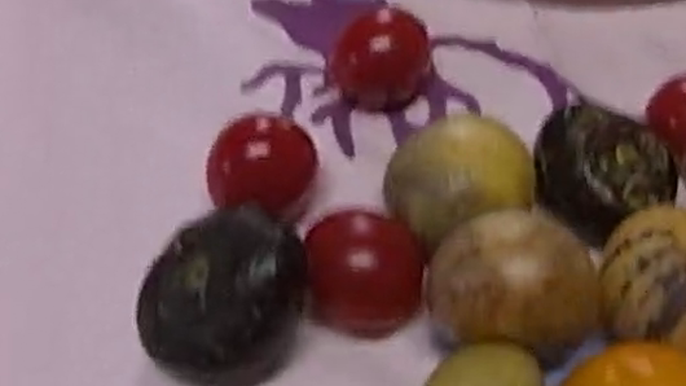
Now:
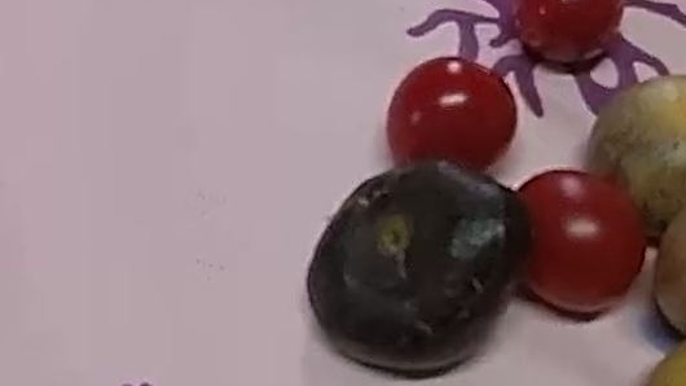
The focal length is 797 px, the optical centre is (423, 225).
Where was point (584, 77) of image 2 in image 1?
[397, 117]
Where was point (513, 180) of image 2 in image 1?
[307, 219]
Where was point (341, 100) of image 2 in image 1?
[179, 153]
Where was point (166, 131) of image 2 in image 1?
[35, 188]
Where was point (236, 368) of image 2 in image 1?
out of view
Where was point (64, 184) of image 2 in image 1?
out of view
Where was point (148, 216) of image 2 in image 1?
[19, 263]
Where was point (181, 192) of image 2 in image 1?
[46, 241]
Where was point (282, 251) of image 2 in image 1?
[124, 289]
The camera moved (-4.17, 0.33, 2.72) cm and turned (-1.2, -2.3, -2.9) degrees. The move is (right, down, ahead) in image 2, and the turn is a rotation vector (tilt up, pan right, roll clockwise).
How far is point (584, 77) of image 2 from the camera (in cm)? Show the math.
Match in image 1: (397, 117)
Lens distortion: small
Without the rotation = (397, 117) rotated by (1.2, 2.3, 2.9) degrees = (435, 100)
Shift in x = 435 - 584 = -149 px
Pixels from centre = 435 - 423 = 12 px
Depth = (focal length * move right - pixels from centre * move ahead) / shift = (797 * (-4.17) - 12 * 2.72) / (-149) = (-3323.49 - 32.64) / (-149) = -3356.13 / (-149) = 22.5 cm
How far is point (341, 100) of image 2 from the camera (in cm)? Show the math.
Match in image 1: (179, 153)
Lens distortion: too large to triangulate
Estimated depth ~ 21.0 cm
